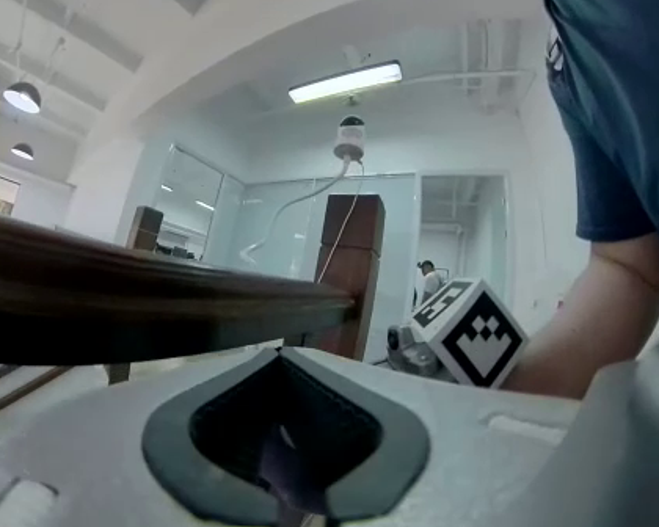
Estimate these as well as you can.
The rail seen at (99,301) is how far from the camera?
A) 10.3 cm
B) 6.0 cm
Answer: A
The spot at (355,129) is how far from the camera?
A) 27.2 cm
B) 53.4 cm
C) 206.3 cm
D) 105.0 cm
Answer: B
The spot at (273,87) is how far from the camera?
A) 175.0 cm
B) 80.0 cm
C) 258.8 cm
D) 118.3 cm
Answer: C
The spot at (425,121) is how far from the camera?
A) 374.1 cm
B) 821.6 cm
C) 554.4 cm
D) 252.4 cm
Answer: D
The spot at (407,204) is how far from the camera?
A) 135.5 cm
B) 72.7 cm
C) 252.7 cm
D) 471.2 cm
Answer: C
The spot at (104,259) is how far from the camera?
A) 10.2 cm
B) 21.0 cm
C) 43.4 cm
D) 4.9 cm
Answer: A
